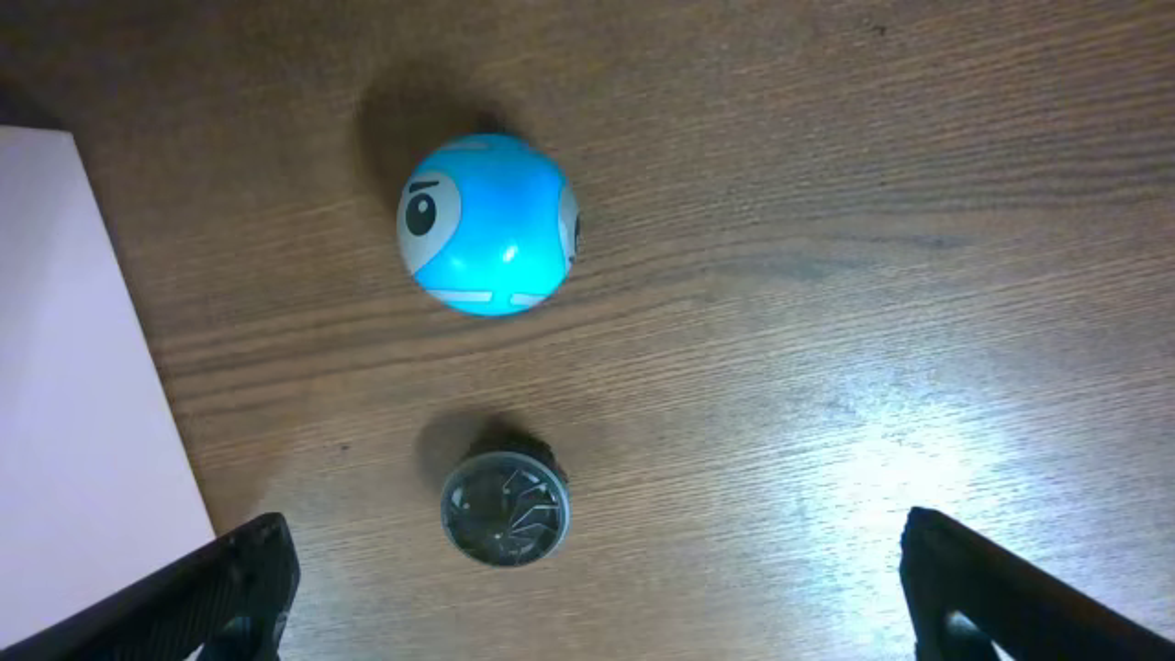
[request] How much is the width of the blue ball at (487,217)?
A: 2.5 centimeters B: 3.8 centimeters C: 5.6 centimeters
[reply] C
